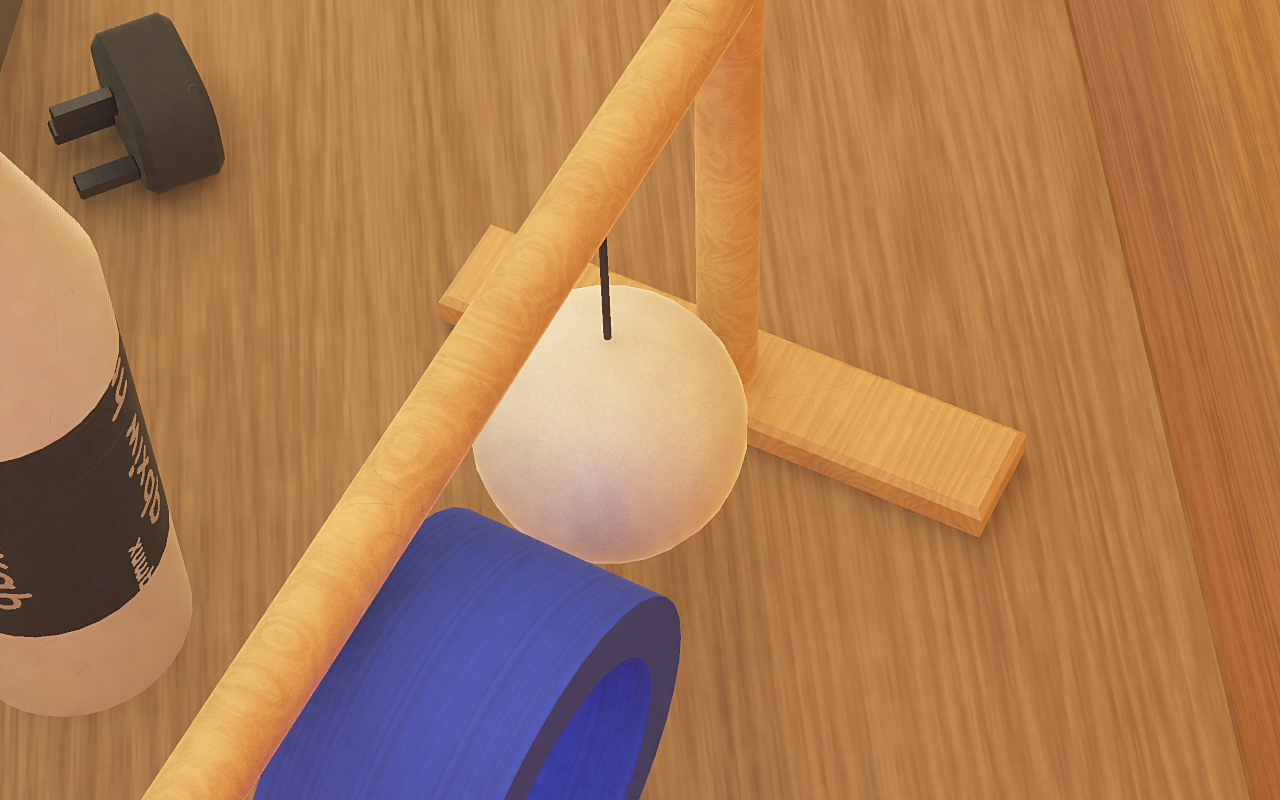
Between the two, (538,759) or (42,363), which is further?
(42,363)

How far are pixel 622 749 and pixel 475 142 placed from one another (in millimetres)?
253

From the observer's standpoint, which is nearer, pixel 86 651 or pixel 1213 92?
pixel 86 651

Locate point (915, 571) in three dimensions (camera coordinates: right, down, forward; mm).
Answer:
(71, 44, 774)

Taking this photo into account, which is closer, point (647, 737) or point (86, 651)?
point (647, 737)

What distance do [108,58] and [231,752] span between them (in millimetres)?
325

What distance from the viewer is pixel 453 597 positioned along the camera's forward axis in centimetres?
59.9

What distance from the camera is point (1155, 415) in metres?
0.800

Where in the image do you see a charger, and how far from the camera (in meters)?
[144, 111], 0.821 meters

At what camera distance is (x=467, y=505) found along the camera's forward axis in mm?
788

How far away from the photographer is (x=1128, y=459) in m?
0.792

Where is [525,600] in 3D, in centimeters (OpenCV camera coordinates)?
(-2.3, 4.0, 60.1)

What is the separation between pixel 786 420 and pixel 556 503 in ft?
0.369

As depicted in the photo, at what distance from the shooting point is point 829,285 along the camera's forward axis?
827mm

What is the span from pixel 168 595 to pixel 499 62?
211 millimetres

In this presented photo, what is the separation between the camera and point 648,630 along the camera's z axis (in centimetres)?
62.6

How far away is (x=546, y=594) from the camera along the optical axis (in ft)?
1.983

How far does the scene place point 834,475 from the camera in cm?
78.7
